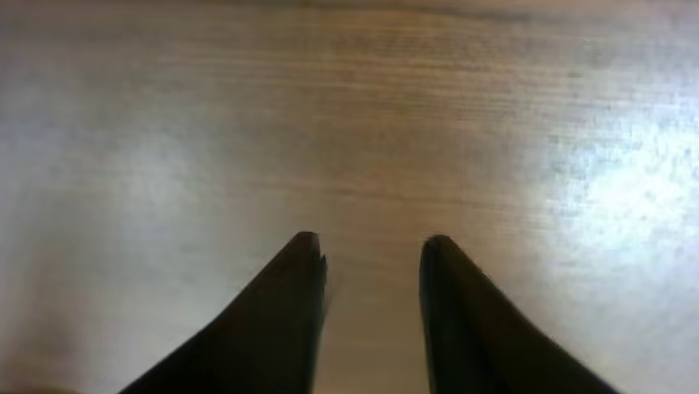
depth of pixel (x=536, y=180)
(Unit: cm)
15 cm.
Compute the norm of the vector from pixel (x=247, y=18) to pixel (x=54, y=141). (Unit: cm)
10 cm.
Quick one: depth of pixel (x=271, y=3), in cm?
13 cm.
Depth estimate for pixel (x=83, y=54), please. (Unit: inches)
6 in.
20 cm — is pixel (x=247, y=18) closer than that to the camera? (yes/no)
Yes.
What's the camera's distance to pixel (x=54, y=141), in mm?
179 mm.
